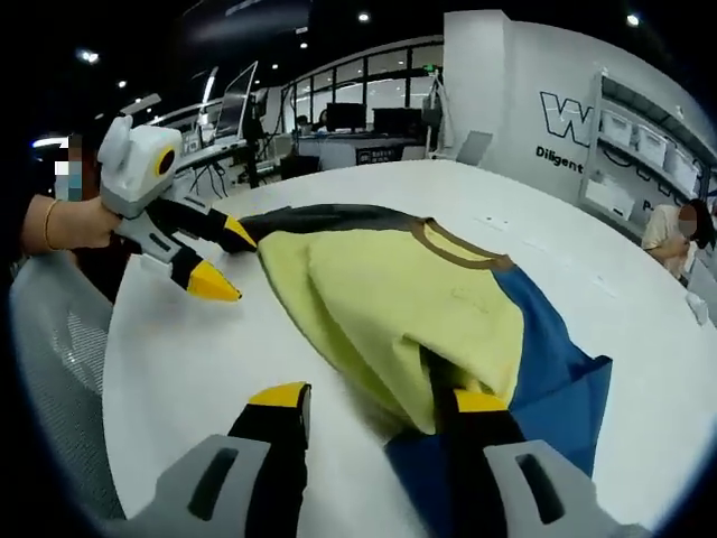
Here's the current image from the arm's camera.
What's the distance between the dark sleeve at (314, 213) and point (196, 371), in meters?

0.26 meters

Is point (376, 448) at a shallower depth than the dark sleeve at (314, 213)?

yes

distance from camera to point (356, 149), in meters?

1.90 meters

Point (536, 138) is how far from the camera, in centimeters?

162 centimeters

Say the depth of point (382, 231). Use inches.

12 inches

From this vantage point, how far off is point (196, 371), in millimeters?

135 millimeters

